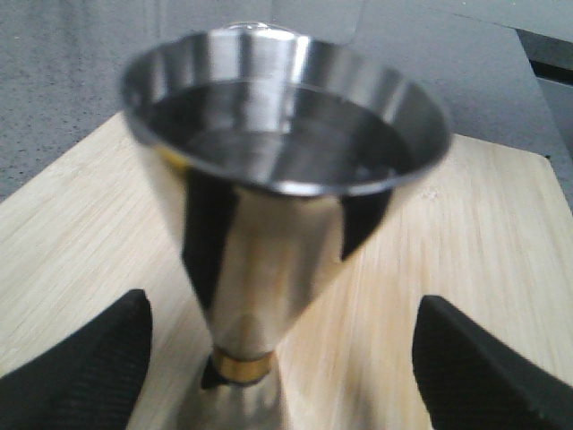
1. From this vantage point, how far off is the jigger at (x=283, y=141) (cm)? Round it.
8 cm
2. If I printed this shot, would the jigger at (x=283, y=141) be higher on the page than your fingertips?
yes
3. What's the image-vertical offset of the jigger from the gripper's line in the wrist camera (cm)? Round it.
5 cm up
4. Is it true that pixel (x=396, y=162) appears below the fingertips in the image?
no
